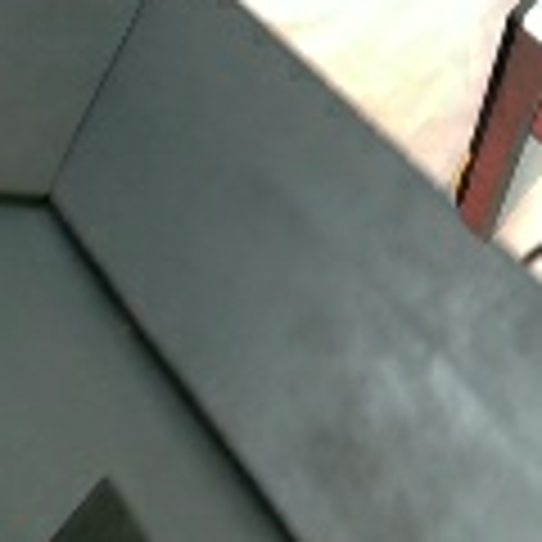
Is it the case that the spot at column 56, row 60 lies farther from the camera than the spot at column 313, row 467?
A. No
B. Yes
B
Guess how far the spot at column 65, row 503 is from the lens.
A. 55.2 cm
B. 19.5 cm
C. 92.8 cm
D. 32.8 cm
D
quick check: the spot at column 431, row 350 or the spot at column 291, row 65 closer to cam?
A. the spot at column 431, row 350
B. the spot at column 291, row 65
A
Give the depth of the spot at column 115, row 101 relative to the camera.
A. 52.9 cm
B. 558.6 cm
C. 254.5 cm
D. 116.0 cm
A
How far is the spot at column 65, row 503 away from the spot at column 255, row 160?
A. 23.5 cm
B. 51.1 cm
A
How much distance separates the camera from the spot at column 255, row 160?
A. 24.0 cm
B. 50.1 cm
B
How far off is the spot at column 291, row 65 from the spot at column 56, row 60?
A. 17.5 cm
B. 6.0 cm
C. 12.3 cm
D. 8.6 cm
A
